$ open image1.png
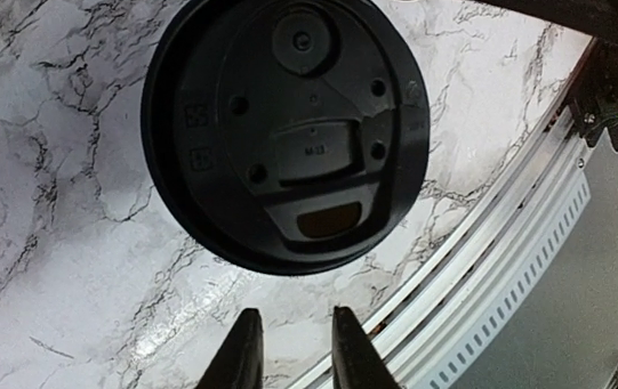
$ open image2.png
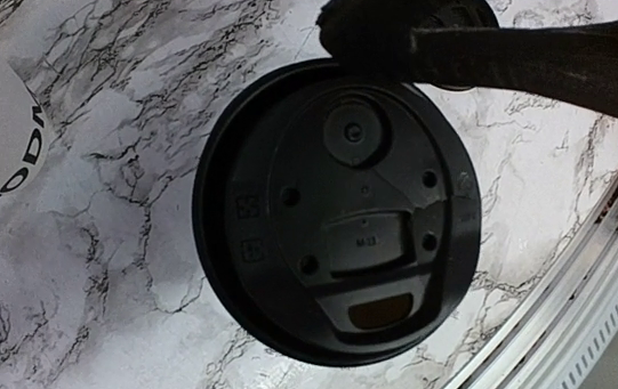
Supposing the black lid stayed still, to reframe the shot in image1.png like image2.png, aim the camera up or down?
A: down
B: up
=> B
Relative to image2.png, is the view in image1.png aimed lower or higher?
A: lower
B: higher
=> A
